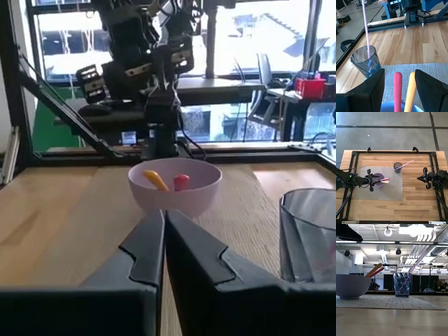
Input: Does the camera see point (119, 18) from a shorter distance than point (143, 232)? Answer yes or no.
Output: no
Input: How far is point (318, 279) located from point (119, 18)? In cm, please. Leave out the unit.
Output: 39.7
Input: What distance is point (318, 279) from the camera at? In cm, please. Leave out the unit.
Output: 27.5
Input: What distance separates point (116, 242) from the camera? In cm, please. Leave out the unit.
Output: 43.1
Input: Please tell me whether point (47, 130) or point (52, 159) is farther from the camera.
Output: point (47, 130)
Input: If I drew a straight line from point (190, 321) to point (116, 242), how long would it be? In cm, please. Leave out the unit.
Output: 37.1
